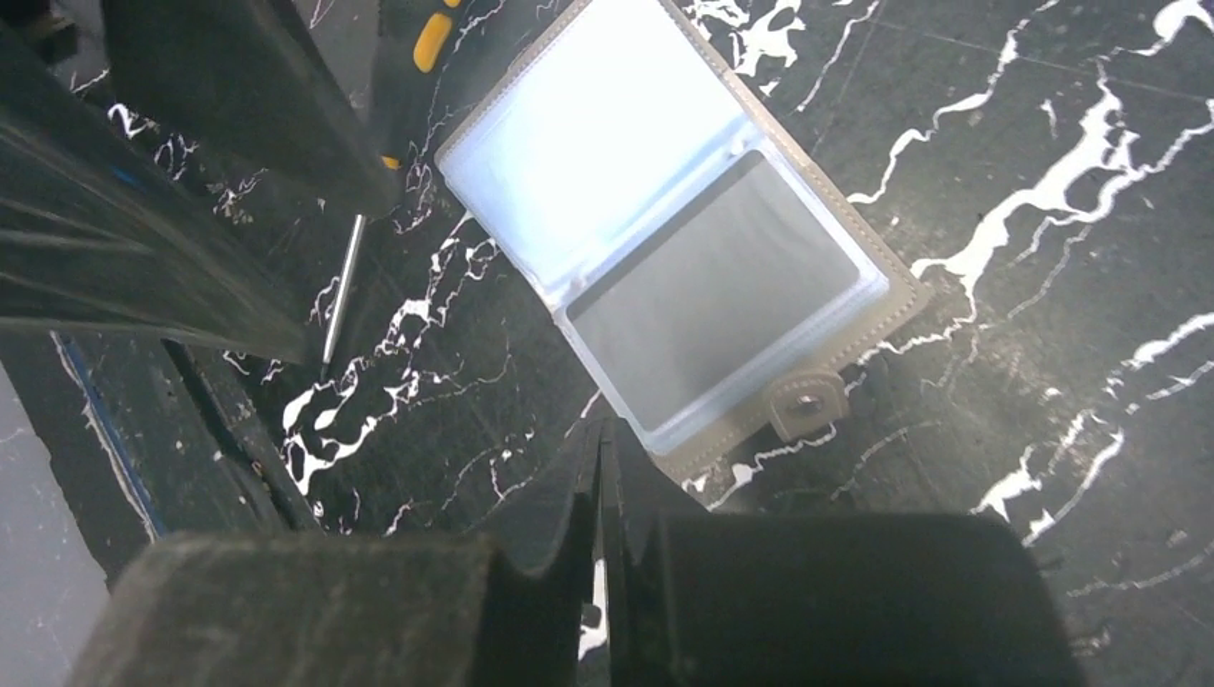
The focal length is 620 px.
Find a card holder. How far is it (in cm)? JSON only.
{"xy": [719, 279], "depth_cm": 20.1}
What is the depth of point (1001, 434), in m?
0.184
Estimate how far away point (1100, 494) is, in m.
0.175
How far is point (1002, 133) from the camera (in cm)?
18.3
